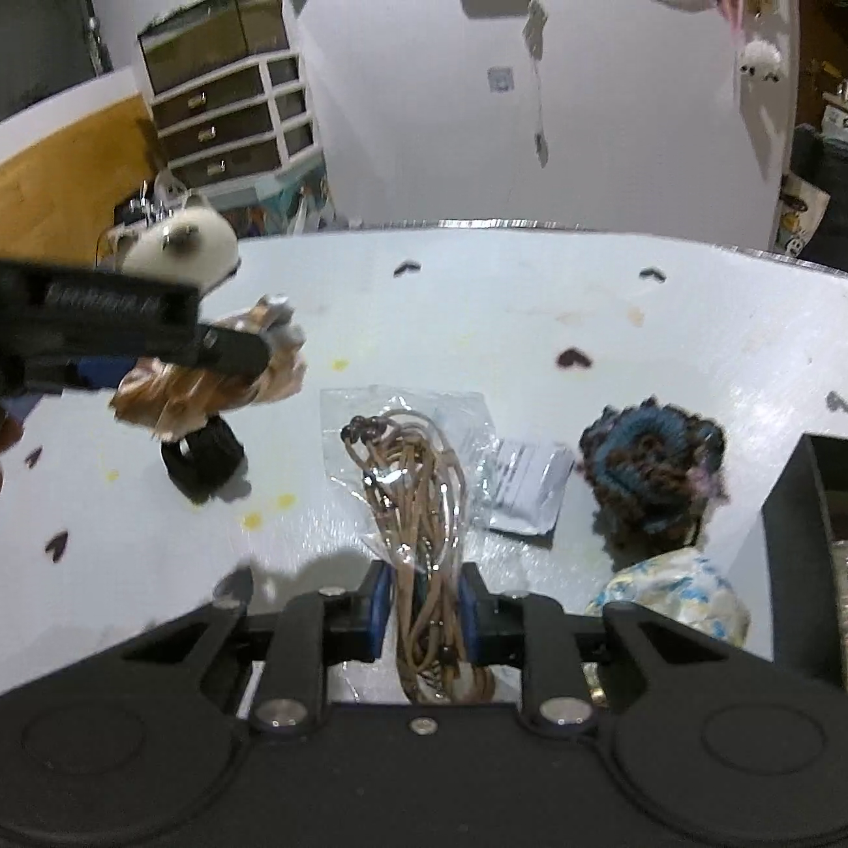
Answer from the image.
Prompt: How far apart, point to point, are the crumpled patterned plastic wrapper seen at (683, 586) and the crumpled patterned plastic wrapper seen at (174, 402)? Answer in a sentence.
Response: A straight line from the crumpled patterned plastic wrapper seen at (683, 586) to the crumpled patterned plastic wrapper seen at (174, 402) would be 9.2 in long.

